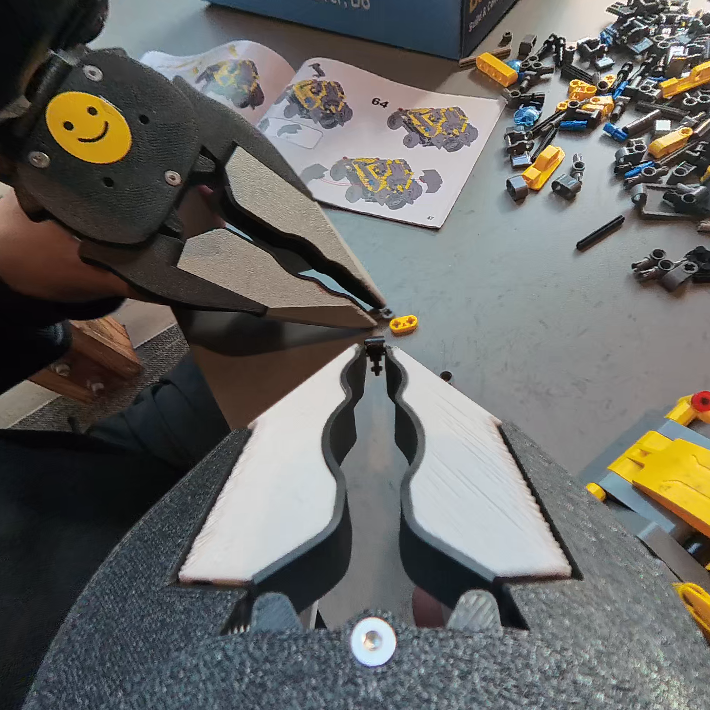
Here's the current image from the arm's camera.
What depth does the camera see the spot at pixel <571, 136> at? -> 0.266 metres
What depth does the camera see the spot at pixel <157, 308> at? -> 1.237 metres
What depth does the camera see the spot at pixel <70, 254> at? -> 0.197 metres
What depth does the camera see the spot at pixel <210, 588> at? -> 0.060 metres
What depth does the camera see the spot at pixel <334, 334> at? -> 0.230 metres
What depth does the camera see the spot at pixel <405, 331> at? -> 0.220 metres
